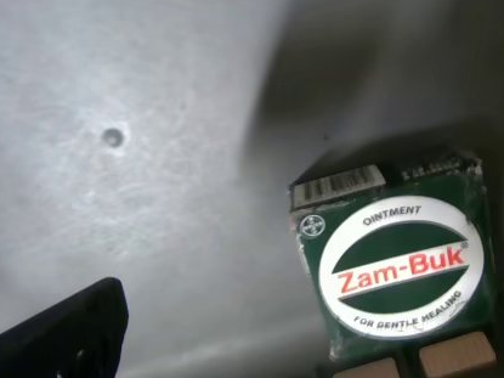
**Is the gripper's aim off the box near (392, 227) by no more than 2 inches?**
yes

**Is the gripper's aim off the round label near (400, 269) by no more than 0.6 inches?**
no

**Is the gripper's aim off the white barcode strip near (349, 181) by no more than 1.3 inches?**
yes

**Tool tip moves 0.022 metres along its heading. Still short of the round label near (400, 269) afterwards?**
yes

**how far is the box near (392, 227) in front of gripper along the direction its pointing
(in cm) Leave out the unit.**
3.4

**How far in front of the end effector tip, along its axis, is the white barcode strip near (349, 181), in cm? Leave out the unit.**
4.6

